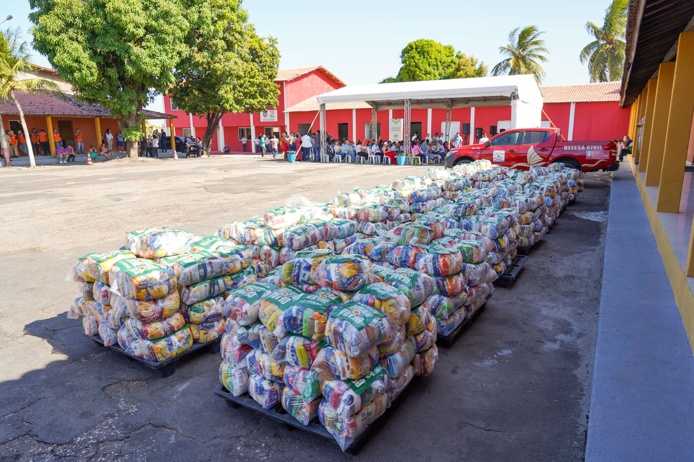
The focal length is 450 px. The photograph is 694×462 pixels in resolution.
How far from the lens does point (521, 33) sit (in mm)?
35469

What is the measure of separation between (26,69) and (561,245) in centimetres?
2774

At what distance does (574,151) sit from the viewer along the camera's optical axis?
567 inches

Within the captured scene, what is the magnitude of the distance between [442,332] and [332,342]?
1.78m

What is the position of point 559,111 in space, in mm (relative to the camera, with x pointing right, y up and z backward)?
(14717, 8279, -30969)

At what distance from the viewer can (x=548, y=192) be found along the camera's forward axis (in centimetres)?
855

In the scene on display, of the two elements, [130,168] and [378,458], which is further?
[130,168]

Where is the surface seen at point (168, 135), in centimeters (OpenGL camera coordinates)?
(-1875, 1008, -4703)

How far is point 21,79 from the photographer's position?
91.3 feet

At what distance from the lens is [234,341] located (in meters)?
3.30

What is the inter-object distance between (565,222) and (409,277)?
755 cm

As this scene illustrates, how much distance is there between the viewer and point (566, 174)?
10.9 m

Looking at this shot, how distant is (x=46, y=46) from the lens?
22391 mm

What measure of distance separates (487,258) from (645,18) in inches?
160

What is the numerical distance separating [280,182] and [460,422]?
1415 cm

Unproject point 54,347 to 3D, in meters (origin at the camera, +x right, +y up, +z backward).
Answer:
(-2.87, -1.14, -4.39)

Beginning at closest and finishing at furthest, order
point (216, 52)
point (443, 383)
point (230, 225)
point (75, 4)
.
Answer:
point (443, 383), point (230, 225), point (75, 4), point (216, 52)

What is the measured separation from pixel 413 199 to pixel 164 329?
484 cm

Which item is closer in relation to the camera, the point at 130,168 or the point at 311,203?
the point at 311,203

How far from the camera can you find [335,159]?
89.1ft

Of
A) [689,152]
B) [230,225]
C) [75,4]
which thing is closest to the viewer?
[230,225]

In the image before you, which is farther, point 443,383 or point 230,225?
point 230,225

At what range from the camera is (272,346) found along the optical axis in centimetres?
303
